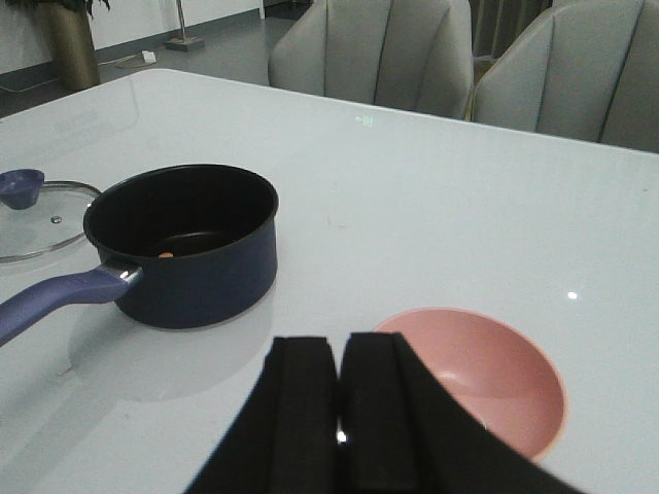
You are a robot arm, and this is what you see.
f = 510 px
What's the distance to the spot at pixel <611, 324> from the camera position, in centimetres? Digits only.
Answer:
46.0
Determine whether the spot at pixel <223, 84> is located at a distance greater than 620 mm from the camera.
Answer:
Yes.
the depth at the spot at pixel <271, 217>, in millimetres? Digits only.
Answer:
447
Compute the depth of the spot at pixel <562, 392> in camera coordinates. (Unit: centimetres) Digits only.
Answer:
32.5
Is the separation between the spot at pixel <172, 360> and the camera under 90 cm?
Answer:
Yes.
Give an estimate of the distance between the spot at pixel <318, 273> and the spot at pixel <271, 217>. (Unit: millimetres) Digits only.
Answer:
99
